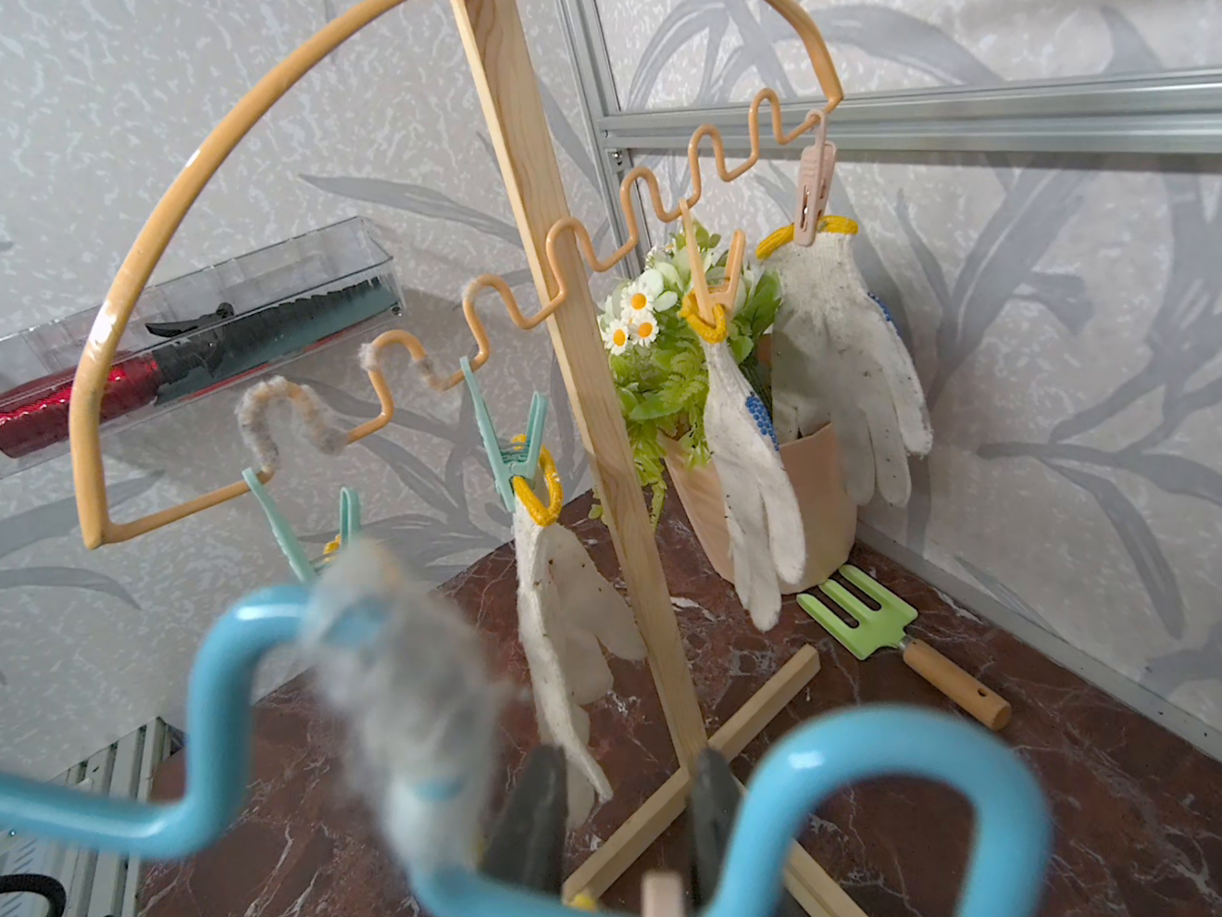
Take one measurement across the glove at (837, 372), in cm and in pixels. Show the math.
Actual size: about 19.8 cm
Edges: (796, 245), (876, 492)
Size in pixels = sqrt((876 - 796)^2 + (492 - 245)^2) = 260 px
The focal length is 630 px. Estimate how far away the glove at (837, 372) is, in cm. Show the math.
Depth = focal length * actual size / size in pixels = 630 * 19.8 / 260 = 48.0 cm
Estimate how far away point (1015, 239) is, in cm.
42.2
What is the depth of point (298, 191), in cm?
62.2
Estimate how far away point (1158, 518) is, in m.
0.421
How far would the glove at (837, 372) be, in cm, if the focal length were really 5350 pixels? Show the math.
Depth = focal length * actual size / size in pixels = 5350 * 19.8 / 260 = 407.4 cm
